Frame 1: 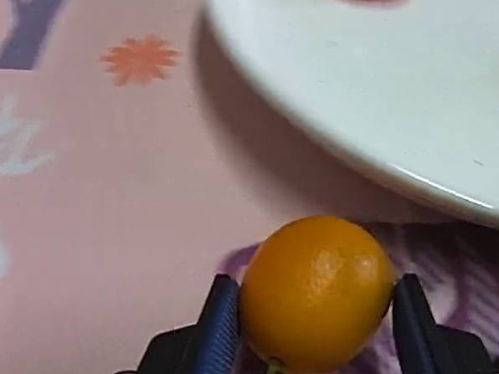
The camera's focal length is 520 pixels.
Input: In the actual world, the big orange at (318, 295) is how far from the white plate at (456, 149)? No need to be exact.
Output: 10 cm
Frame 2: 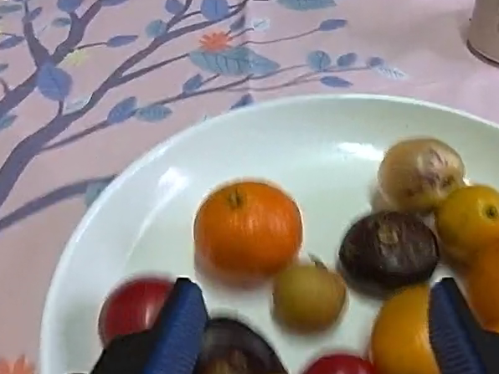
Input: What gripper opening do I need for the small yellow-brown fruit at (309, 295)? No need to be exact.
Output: 3 cm
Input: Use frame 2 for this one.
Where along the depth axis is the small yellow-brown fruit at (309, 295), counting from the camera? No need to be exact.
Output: 19 cm
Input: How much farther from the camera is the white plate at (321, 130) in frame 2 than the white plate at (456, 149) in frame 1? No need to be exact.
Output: 9 cm
